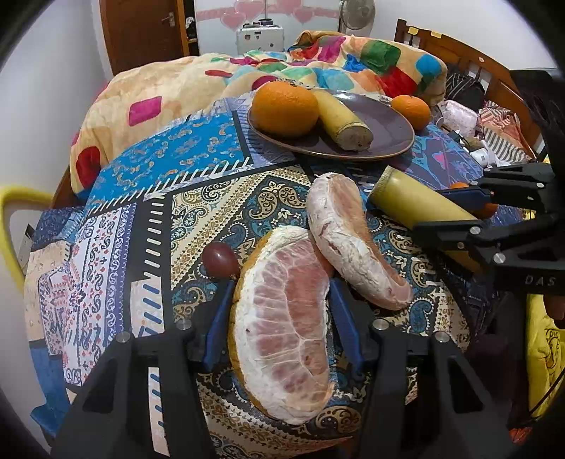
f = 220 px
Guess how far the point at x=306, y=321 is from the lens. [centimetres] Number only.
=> 9.8
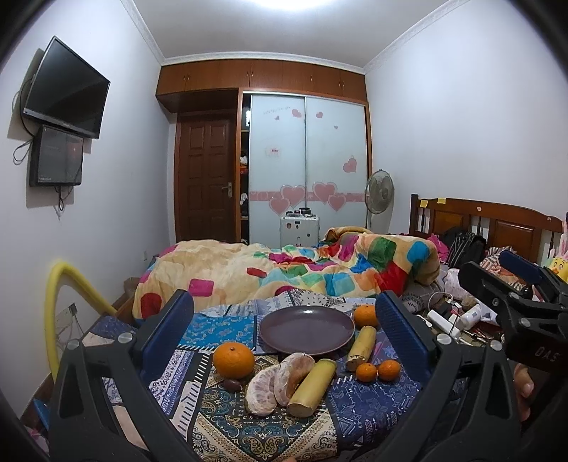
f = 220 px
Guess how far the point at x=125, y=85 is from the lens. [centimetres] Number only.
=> 118.3
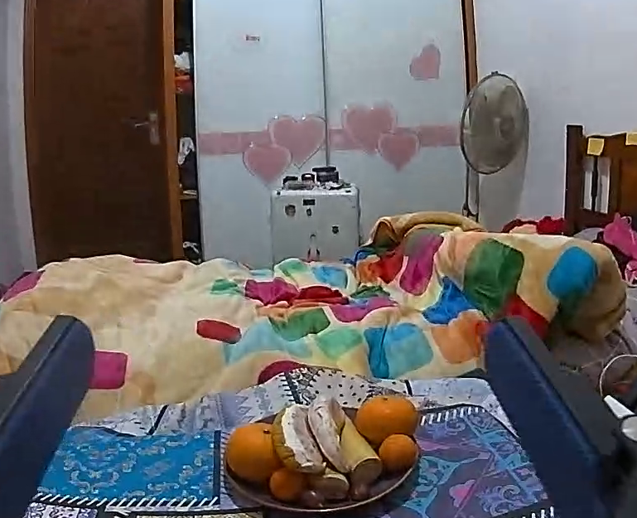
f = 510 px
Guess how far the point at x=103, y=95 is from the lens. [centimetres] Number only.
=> 258.7
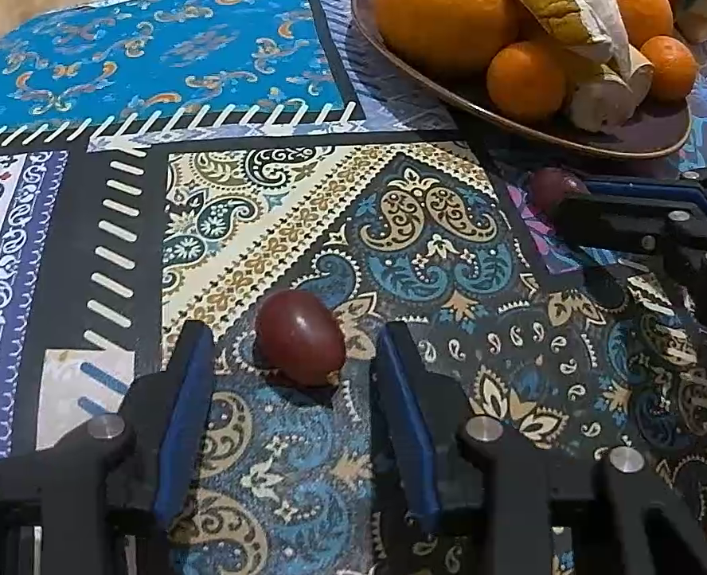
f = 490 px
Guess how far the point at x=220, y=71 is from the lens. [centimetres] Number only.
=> 19.5
